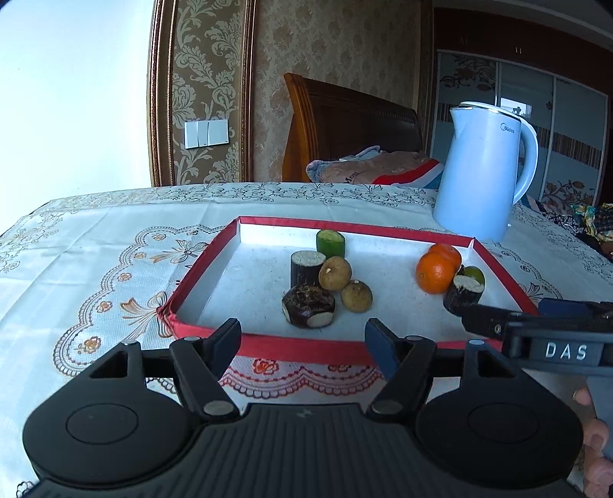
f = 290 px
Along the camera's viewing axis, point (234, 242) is 13.2 in out.
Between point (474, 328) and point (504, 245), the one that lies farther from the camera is point (504, 245).
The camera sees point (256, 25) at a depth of 34.6 in.
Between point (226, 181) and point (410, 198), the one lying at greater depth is point (226, 181).
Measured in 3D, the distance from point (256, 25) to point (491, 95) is 126.1 in.
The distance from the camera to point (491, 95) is 101.2 in.
